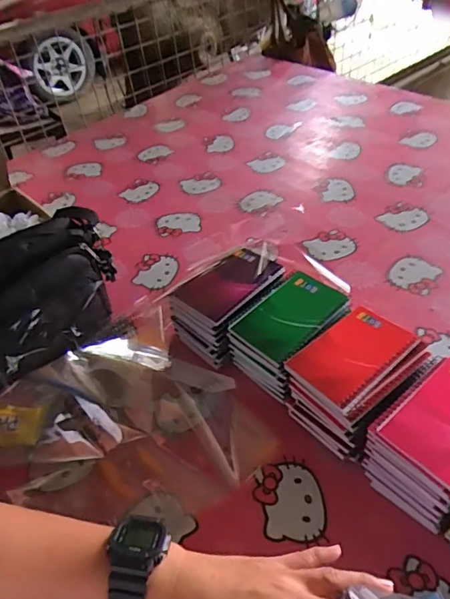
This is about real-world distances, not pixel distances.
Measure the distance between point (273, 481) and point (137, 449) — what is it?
6.29 inches

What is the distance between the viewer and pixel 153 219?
892 mm

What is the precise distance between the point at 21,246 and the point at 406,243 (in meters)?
0.58

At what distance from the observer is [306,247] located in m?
0.79

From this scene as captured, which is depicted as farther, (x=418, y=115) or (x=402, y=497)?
(x=418, y=115)

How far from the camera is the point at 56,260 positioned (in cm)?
59.3

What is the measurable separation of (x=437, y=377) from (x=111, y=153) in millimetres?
885

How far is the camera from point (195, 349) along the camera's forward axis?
0.64 meters

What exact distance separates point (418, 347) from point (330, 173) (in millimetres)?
532

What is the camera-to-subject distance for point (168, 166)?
1037 mm

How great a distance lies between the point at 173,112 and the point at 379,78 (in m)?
1.28

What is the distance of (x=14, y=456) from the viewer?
1.801 ft

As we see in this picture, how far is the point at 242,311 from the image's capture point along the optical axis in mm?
583

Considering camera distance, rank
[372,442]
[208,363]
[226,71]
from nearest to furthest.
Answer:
[372,442] < [208,363] < [226,71]

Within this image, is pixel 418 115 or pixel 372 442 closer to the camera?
pixel 372 442

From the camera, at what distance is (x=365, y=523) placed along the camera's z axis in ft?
1.60

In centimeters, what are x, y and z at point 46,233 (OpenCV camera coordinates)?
(-22.8, -8.5, 60.6)

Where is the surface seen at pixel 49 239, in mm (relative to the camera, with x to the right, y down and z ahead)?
(-222, -77, 603)

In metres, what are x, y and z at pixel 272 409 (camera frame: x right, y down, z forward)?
(0.059, 0.138, 0.592)

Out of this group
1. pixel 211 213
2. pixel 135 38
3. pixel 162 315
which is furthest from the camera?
pixel 135 38

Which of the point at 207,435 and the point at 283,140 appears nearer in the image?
the point at 207,435

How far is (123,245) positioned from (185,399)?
363 millimetres

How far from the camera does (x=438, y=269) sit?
730 mm
